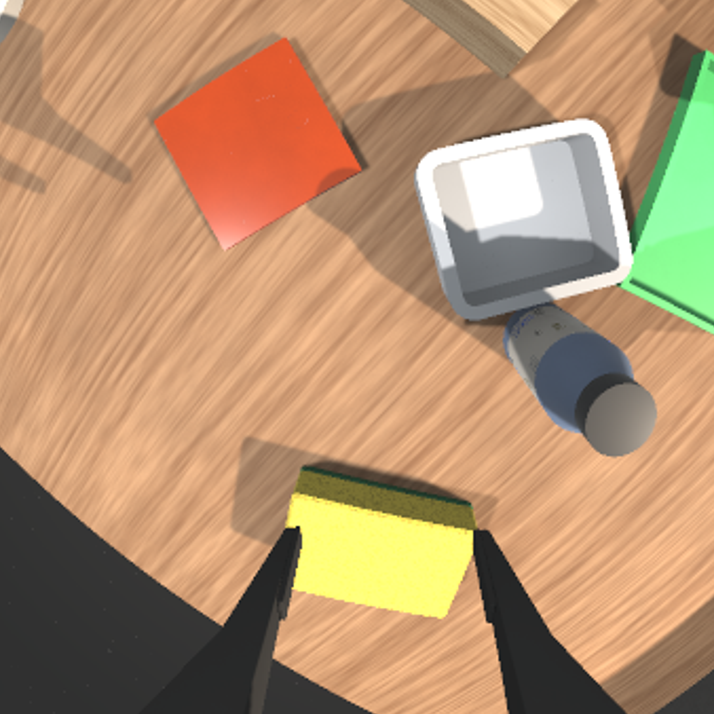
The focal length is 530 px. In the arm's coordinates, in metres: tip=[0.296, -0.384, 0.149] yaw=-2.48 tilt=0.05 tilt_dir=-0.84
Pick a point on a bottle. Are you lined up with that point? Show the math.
Bottle: at (579, 379)
Where the gripper would land: (390, 365)
Offset right in the picture ~ 0.076 m
Offset up in the picture ~ 0.027 m (as if seen from straight overhead; perspective puts the point's pixel below the landing spot)
Picture right, in the arm's axes = (cos(yaw), sin(yaw)) = (cos(-2.48), sin(-2.48)) = (-0.789, -0.614)
Picture up, in the arm's axes = (-sin(yaw), cos(yaw)) = (0.614, -0.789)
Move = offset right * picture right + offset up * picture up = 0.076 * (-0.789, -0.614) + 0.027 * (0.614, -0.789) = (-0.043, -0.068) m
Target = tip + move = (0.296, -0.384) + (-0.043, -0.068) = (0.253, -0.452) m
Distance to move = sqrt((-0.043)**2 + (-0.068)**2) = 0.080 m
Lined up (within 0.02 m)? 0.080 >= 0.02, so no
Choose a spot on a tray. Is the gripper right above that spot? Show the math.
Tray: at (524, 218)
Where the gripper would land: (390, 365)
Offset right in the picture ~ 0.074 m
Offset up in the picture ~ 0.087 m
Picture right, in the arm's axes = (cos(yaw), sin(yaw)) = (cos(-2.48), sin(-2.48)) = (-0.789, -0.614)
Picture up, in the arm's axes = (-sin(yaw), cos(yaw)) = (0.614, -0.789)
Move = offset right * picture right + offset up * picture up = 0.074 * (-0.789, -0.614) + 0.087 * (0.614, -0.789) = (-0.005, -0.114) m
Target = tip + move = (0.296, -0.384) + (-0.005, -0.114) = (0.291, -0.498) m
Distance to move = sqrt((-0.005)**2 + (-0.114)**2) = 0.114 m
Lined up (within 0.02 m)? 0.114 >= 0.02, so no
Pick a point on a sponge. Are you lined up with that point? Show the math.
Sponge: at (379, 541)
Where the gripper would land: (390, 365)
Offset right in the picture ~ -0.006 m
Offset up in the picture ~ -0.097 m
Picture right, in the arm's axes = (cos(yaw), sin(yaw)) = (cos(-2.48), sin(-2.48)) = (-0.789, -0.614)
Picture up, in the arm's axes = (-sin(yaw), cos(yaw)) = (0.614, -0.789)
Move = offset right * picture right + offset up * picture up = -0.006 * (-0.789, -0.614) + (-0.097) * (0.614, -0.789) = (-0.055, 0.080) m
Target = tip + move = (0.296, -0.384) + (-0.055, 0.080) = (0.241, -0.304) m
Distance to move = sqrt((-0.055)**2 + 0.080**2) = 0.097 m
Lined up (within 0.02 m)? 0.097 >= 0.02, so no
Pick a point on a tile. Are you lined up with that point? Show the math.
Tile: at (256, 144)
Where the gripper would land: (390, 365)
Offset right in the picture ~ -0.074 m
Offset up in the picture ~ 0.127 m
Picture right, in the arm's axes = (cos(yaw), sin(yaw)) = (cos(-2.48), sin(-2.48)) = (-0.789, -0.614)
Picture up, in the arm's axes = (-sin(yaw), cos(yaw)) = (0.614, -0.789)
Move = offset right * picture right + offset up * picture up = -0.074 * (-0.789, -0.614) + 0.127 * (0.614, -0.789) = (0.136, -0.055) m
Target = tip + move = (0.296, -0.384) + (0.136, -0.055) = (0.432, -0.439) m
Distance to move = sqrt(0.136**2 + (-0.055)**2) = 0.147 m
Lined up (within 0.02 m)? 0.147 >= 0.02, so no
